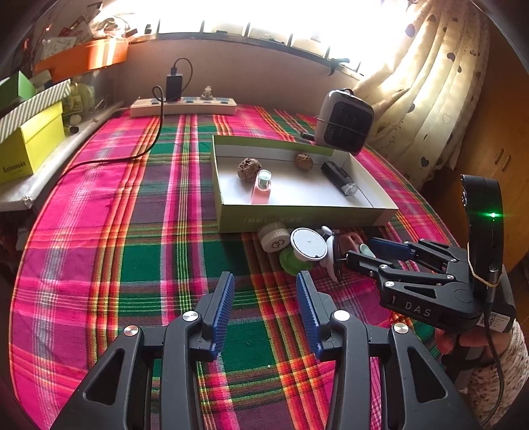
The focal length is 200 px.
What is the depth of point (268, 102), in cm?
58.2
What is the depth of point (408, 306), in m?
0.105
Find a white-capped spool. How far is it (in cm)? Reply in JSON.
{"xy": [274, 237], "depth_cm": 16.9}
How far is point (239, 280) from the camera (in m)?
0.162
